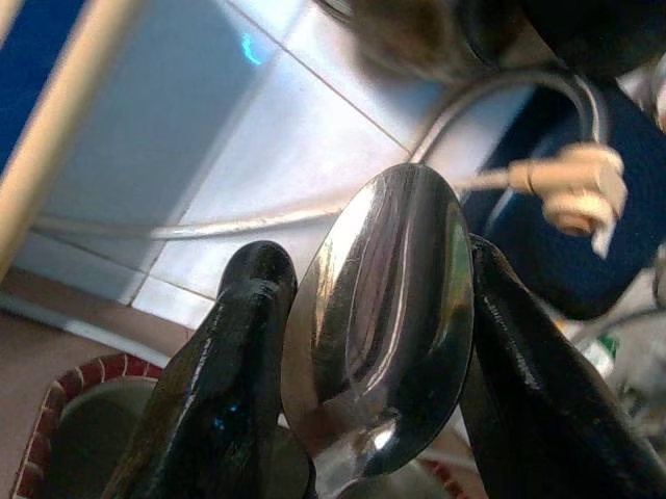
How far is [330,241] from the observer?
86mm

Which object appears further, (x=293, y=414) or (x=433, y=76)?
(x=433, y=76)

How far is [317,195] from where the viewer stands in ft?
1.448

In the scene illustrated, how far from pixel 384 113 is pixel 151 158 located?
0.233 metres

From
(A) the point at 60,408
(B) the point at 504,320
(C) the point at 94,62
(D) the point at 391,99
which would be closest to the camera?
(B) the point at 504,320

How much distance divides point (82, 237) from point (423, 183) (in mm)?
355

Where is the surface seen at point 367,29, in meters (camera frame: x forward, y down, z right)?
(0.367, -0.194, 0.028)

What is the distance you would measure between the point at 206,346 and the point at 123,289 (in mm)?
369

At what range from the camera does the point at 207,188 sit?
1.271 ft

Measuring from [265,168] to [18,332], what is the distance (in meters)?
0.233

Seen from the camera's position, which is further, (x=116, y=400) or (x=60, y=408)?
(x=116, y=400)

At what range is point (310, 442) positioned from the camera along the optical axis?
72mm

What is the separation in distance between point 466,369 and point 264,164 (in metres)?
0.360

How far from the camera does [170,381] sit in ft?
0.201

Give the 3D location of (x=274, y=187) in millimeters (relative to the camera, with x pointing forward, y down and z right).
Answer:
(417, -63, -60)

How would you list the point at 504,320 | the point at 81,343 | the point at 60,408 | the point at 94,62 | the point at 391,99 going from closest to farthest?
the point at 504,320 → the point at 94,62 → the point at 60,408 → the point at 81,343 → the point at 391,99

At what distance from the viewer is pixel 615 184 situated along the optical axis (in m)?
0.274

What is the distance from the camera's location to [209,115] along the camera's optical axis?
0.367m

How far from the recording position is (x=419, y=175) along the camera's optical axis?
85 millimetres

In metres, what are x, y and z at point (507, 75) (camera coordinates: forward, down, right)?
(0.384, -0.161, 0.157)

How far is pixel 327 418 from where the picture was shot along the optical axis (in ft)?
0.239

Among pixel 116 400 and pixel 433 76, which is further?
pixel 433 76

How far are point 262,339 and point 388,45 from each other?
36.7cm
